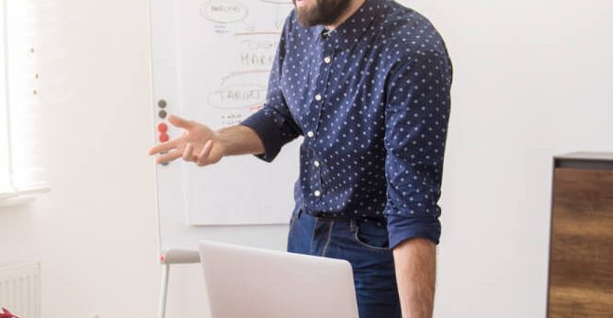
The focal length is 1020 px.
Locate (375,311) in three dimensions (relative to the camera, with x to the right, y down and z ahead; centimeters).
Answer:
(16, 35, 236)

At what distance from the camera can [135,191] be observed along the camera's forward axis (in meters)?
4.22

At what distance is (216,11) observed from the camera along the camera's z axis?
362 centimetres

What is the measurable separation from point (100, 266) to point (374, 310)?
2010 mm

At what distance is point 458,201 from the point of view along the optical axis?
402cm

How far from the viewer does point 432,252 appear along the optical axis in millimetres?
2170

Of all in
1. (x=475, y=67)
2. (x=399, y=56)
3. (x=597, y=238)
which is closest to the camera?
(x=399, y=56)

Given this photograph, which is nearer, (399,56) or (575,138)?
(399,56)

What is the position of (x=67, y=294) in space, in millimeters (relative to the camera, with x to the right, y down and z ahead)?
(-943, 533, 3956)

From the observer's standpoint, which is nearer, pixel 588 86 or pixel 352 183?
pixel 352 183

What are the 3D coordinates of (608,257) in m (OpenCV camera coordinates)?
(0.94, 0.31, 3.33)

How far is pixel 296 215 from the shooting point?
8.37 feet

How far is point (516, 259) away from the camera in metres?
3.93

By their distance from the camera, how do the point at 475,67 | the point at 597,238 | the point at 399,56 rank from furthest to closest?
1. the point at 475,67
2. the point at 597,238
3. the point at 399,56

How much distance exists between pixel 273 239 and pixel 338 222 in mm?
1333

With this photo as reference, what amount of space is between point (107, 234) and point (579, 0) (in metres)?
1.99

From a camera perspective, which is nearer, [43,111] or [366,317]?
[366,317]

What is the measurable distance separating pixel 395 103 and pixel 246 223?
4.93 feet

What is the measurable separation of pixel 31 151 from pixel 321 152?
5.49 feet

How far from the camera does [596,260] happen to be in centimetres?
335

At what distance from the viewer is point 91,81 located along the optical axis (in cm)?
402

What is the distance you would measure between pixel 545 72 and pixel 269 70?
3.29ft

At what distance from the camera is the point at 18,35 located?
372 centimetres
